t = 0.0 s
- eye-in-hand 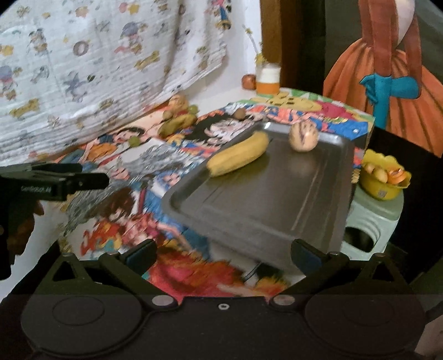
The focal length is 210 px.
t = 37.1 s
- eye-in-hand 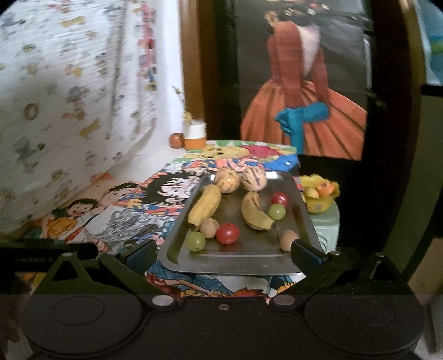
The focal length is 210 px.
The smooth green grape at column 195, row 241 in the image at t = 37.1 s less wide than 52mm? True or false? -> true
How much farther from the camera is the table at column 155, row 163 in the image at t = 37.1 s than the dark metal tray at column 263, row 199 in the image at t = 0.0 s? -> 379mm
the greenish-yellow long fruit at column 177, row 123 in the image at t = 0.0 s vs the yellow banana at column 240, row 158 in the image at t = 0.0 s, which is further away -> the greenish-yellow long fruit
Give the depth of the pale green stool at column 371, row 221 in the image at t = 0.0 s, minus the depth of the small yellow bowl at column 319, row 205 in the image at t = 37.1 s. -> -138mm
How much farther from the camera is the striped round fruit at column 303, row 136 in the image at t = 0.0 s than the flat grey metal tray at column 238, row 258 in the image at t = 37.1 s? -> 47mm
